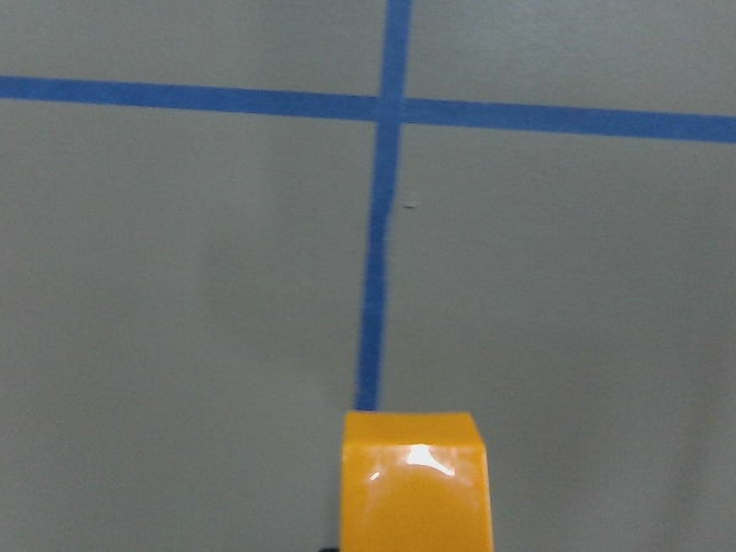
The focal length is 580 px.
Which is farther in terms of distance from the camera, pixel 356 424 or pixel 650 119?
pixel 650 119

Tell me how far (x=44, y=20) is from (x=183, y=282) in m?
0.129

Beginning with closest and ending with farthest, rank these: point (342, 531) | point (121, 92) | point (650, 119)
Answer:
1. point (342, 531)
2. point (650, 119)
3. point (121, 92)

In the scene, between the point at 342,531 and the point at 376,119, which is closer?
the point at 342,531

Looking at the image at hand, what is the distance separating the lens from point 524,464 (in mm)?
230

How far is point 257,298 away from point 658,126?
0.170 meters

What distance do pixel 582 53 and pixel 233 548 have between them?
24.3cm

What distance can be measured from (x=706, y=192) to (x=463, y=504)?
165 millimetres

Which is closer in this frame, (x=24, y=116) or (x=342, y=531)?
(x=342, y=531)

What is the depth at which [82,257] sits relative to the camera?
24.7cm

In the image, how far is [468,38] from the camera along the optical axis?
0.229 metres

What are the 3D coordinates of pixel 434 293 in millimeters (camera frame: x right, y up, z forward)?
(26, -7, 232)

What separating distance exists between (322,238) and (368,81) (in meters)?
0.066

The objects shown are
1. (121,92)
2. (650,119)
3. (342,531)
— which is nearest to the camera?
(342,531)

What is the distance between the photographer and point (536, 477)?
0.230 m

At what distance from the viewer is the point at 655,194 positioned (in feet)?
0.730

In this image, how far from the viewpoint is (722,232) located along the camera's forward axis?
0.723 feet

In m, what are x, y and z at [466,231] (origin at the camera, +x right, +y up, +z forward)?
(0.039, 0.018, 0.230)

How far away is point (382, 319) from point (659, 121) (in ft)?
0.427

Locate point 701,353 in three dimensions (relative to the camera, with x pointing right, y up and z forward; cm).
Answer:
(12.6, -2.9, 22.3)

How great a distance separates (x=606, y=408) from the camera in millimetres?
227

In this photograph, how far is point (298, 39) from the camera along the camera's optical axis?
0.773 ft

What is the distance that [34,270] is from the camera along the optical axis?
0.250 m
